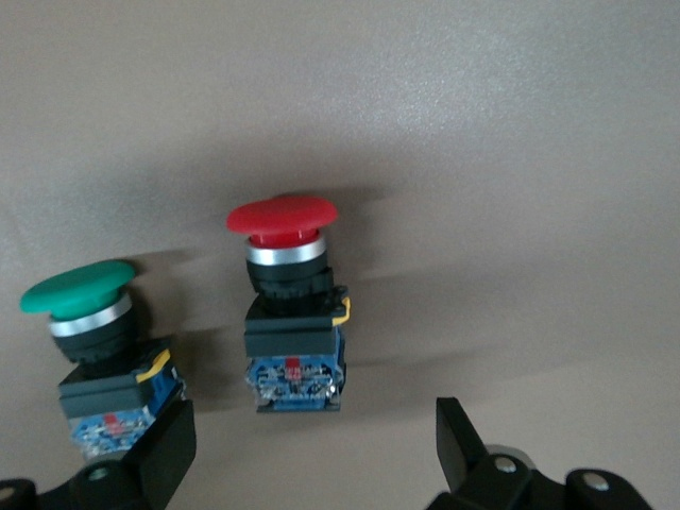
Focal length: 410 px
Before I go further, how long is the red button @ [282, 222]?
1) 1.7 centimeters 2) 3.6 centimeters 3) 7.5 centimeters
2

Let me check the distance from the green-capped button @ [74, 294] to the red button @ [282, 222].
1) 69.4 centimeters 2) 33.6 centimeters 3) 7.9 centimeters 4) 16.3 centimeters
3

